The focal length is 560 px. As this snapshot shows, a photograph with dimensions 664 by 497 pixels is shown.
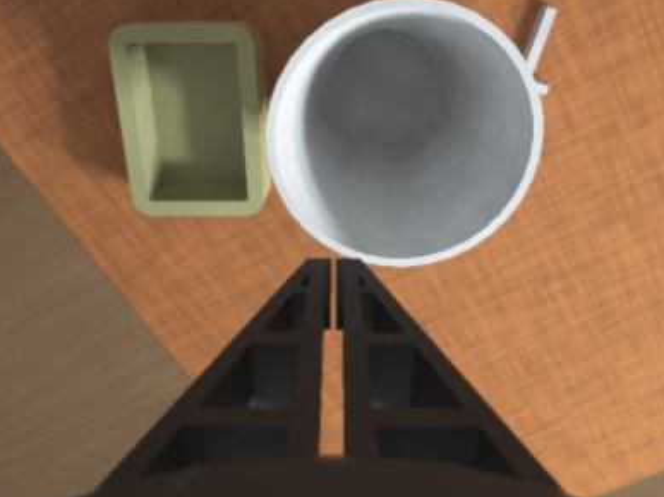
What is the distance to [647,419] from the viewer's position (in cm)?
37.2

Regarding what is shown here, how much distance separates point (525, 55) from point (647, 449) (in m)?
0.280

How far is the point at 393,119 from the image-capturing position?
288 millimetres

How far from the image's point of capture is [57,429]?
59.12 inches

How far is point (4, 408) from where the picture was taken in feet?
4.846

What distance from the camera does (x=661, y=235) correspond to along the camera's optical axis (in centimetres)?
31.6

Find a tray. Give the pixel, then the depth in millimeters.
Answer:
(193, 115), 291 millimeters

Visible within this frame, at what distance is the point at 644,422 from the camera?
373 mm

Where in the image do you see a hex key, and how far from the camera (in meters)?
(537,43), 0.267 meters

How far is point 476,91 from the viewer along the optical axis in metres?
0.228

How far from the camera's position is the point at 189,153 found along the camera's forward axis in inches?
11.82

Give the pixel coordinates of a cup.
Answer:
(404, 131)

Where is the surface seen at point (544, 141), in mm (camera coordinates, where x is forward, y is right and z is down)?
(295, 113, -58)

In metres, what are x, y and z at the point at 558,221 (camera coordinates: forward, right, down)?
(0.315, 0.127, -0.016)
